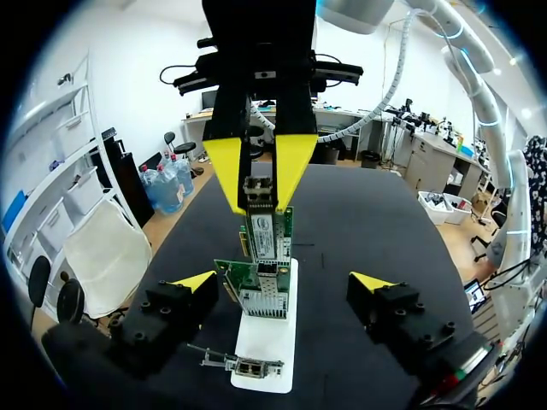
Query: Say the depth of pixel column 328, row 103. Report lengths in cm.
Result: 233.2 centimeters.
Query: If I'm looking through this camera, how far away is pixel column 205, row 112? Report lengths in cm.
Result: 242.2 centimeters.
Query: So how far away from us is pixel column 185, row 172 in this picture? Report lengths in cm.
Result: 169.9 centimeters.
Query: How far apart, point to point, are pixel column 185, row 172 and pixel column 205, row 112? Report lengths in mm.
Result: 1398 millimeters.
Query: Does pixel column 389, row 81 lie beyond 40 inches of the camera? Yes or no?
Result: Yes.
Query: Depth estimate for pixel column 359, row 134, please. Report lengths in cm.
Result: 221.5 centimeters.
